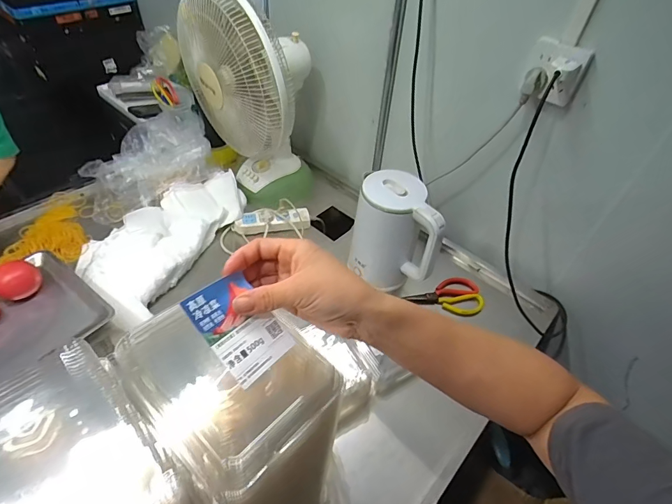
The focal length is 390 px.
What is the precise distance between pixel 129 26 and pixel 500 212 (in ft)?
4.578

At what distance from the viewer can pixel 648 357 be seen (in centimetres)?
77.5

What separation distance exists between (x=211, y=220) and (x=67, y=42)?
0.896 metres

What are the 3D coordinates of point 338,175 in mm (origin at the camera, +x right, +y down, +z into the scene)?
(7, -219, 1104)

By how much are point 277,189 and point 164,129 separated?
350 mm

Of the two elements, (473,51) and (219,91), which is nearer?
(473,51)

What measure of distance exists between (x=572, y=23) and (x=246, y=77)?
1.729ft

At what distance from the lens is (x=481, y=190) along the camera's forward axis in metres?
0.819

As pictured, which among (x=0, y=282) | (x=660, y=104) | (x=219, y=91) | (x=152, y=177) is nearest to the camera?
(x=660, y=104)

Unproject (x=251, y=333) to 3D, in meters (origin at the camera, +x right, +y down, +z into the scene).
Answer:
(-0.067, 0.065, 0.306)

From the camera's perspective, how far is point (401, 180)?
0.745 m

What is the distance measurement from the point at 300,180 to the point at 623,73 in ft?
2.361

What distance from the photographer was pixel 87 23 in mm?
1264

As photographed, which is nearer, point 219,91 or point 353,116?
point 219,91

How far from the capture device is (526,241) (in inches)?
31.78

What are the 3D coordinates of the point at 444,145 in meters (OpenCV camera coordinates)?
(0.229, -0.224, 0.819)

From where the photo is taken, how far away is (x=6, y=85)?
1616mm

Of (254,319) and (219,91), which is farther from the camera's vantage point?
(219,91)

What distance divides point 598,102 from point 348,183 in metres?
0.597

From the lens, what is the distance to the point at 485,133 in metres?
0.732

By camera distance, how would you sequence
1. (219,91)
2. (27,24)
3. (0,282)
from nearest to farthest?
(0,282), (219,91), (27,24)

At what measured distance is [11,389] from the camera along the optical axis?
269 millimetres

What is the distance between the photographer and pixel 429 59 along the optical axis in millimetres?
738
